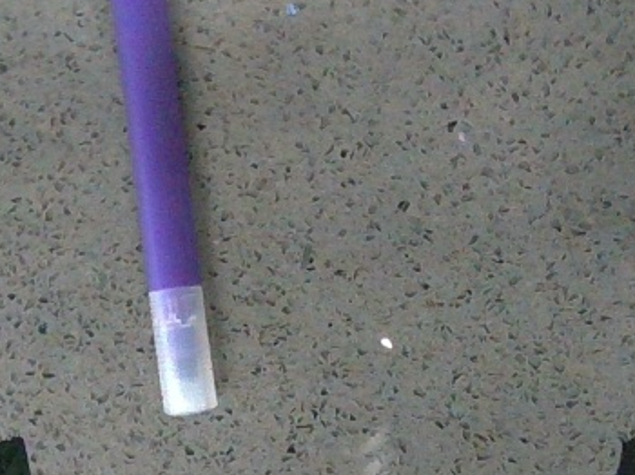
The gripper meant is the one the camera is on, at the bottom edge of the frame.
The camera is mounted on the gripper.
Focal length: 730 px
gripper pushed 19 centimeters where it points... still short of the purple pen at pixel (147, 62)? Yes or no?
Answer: No.
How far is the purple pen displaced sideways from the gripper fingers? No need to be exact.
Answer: 4 centimeters to the left.
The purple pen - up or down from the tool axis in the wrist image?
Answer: Up.
